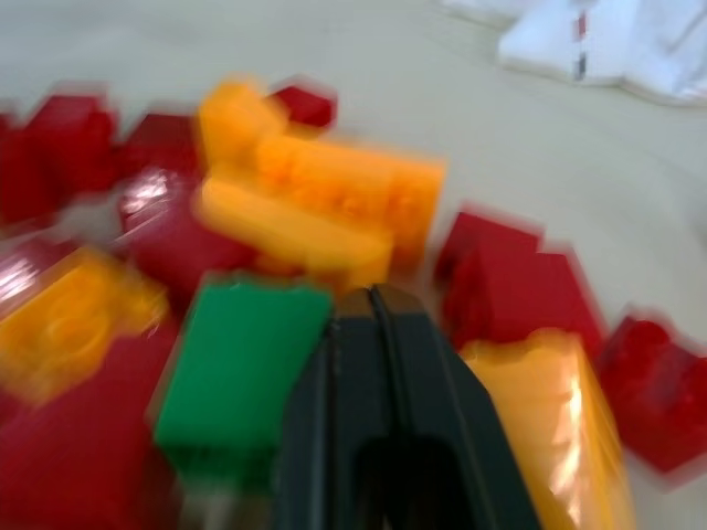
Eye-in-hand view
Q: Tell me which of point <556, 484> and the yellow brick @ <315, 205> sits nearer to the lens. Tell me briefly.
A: point <556, 484>
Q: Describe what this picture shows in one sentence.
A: A dark gripper points at a blurry pile of red, yellow-orange and green toy blocks on a pale surface, with a white object at the top right.
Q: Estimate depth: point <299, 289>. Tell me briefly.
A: Approximately 9.8 centimeters.
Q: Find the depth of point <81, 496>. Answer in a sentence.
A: It's 7.0 centimeters away.
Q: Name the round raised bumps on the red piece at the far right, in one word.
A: Studs
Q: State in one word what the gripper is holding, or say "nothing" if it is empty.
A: Nothing
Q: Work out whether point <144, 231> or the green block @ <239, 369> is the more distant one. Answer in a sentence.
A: I think point <144, 231>.
